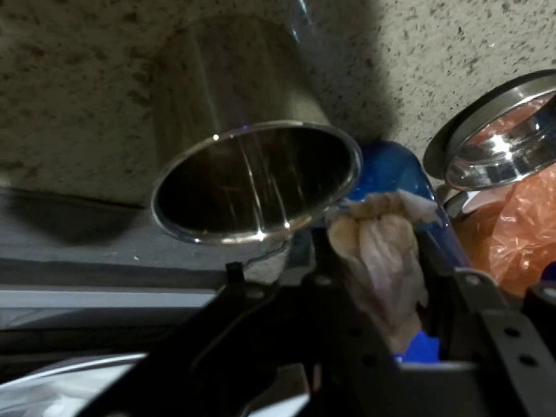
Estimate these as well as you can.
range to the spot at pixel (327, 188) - 0.274 metres
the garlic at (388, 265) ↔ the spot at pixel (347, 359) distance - 0.061 metres
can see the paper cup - no
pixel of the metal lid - (516, 131)
